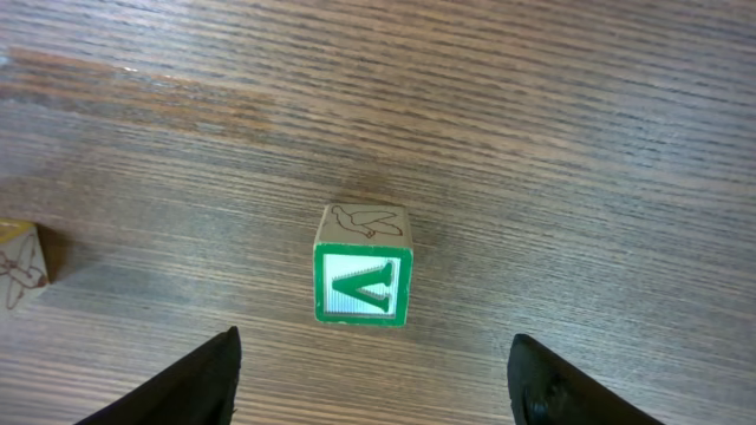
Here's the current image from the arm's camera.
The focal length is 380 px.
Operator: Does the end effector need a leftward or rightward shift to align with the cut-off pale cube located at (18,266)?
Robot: left
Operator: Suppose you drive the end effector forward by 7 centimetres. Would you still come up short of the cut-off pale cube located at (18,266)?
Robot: no
